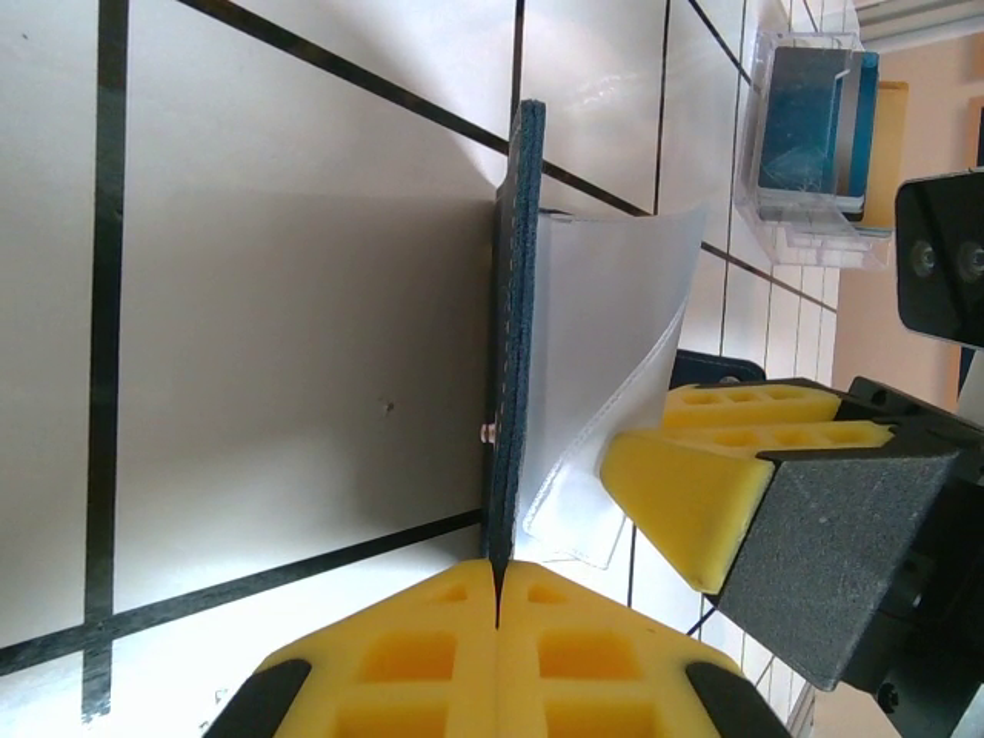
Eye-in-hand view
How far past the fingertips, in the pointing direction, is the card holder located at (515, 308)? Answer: Still 19 mm.
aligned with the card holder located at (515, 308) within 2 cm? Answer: No
